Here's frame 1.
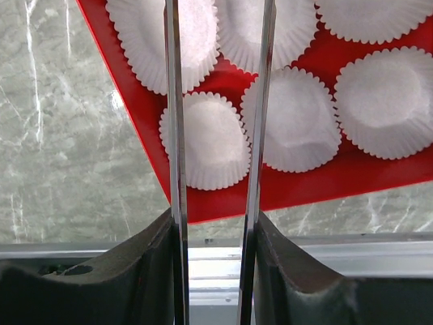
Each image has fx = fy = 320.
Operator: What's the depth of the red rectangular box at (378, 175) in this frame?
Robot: 21.4 centimetres
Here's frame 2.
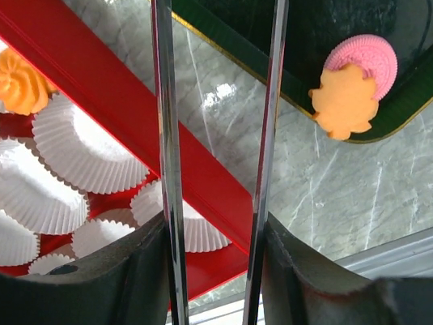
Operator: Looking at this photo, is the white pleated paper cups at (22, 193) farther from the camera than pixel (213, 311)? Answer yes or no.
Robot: no
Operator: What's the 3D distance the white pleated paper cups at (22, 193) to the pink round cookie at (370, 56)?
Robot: 26.0 centimetres
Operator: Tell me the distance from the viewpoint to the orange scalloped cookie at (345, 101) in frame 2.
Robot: 18.0 centimetres
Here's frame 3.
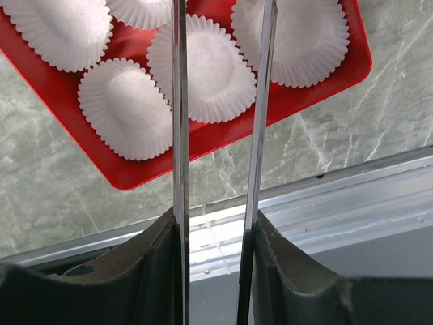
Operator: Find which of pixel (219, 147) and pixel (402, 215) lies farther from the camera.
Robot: pixel (402, 215)
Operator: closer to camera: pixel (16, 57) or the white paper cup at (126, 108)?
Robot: pixel (16, 57)
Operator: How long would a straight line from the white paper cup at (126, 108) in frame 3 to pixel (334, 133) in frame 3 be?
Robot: 18.3 centimetres
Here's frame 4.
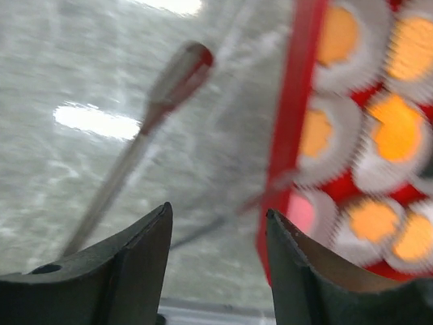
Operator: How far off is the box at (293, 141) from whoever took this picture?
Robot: 22.3 centimetres
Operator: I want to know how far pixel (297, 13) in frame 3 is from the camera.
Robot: 23.4 centimetres
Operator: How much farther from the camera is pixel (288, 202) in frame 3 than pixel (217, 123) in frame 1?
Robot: 8.0 centimetres
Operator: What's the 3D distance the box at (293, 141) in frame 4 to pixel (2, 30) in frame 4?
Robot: 22.1 centimetres
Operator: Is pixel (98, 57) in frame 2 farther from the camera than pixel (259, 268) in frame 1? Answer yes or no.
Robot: yes
